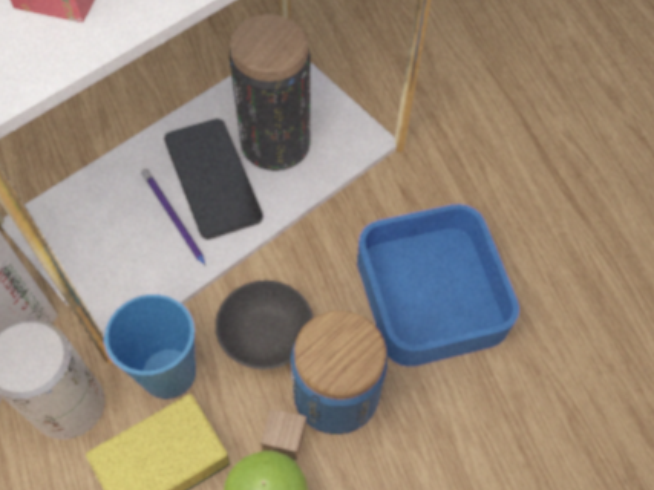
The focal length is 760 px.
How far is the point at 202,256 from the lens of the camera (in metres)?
0.765

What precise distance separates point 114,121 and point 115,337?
1.014 ft

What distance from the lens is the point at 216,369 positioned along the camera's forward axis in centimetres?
72.2

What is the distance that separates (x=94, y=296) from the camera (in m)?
0.748

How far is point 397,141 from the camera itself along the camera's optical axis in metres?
0.841

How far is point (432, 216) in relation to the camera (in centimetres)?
77.3

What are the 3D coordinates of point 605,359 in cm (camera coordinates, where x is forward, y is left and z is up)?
(73.5, -27.4, -11.2)

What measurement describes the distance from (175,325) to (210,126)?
256mm

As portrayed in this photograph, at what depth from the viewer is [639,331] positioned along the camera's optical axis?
0.751 metres

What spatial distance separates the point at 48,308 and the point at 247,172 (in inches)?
9.71

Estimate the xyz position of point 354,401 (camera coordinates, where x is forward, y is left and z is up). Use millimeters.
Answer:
(614, -23, -128)

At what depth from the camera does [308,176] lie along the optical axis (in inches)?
32.49

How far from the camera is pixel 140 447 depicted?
645mm

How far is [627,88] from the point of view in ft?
2.988

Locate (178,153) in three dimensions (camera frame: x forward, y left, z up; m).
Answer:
(0.826, 0.157, 0.095)
